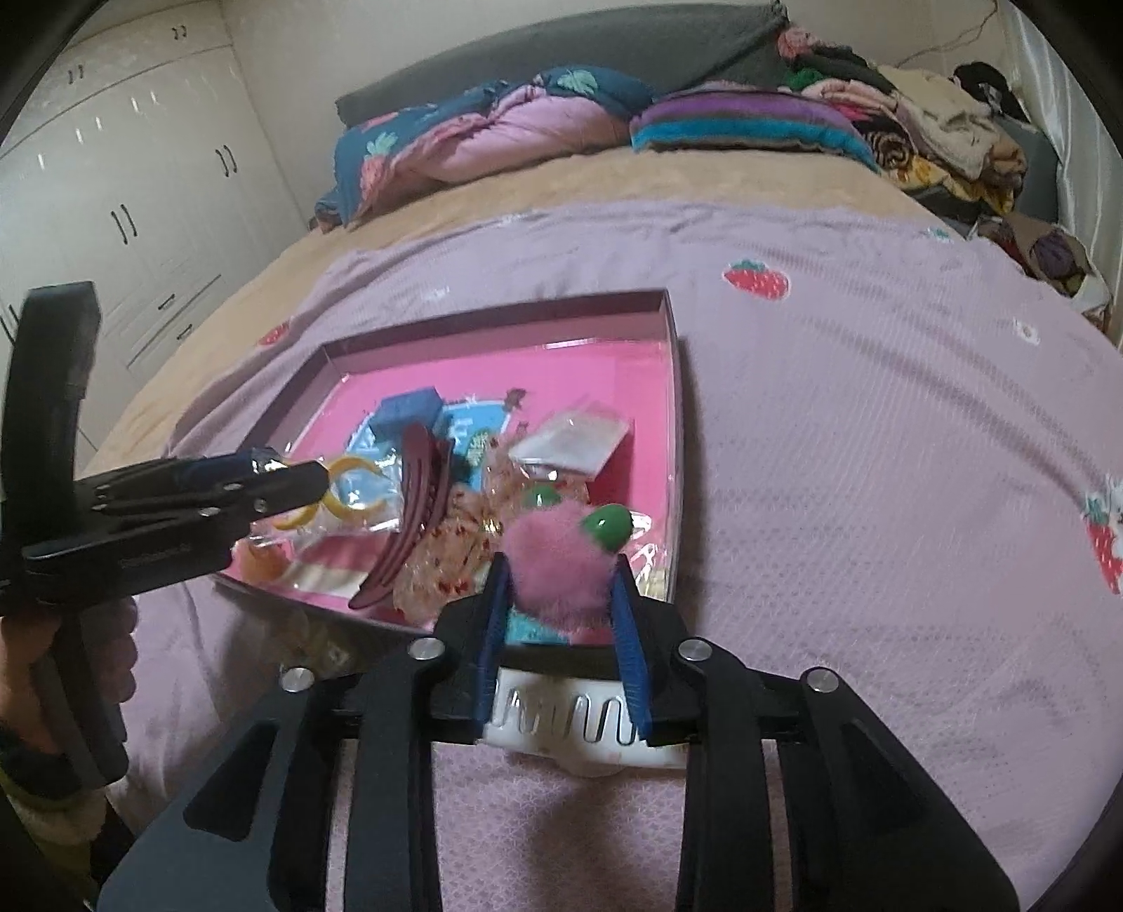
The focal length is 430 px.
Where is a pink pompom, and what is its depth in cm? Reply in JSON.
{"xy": [563, 574], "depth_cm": 11.2}
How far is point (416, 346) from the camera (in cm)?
32.9
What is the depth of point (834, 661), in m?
0.125
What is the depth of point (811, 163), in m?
0.622
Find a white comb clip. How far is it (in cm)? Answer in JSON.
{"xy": [575, 723], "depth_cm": 11.2}
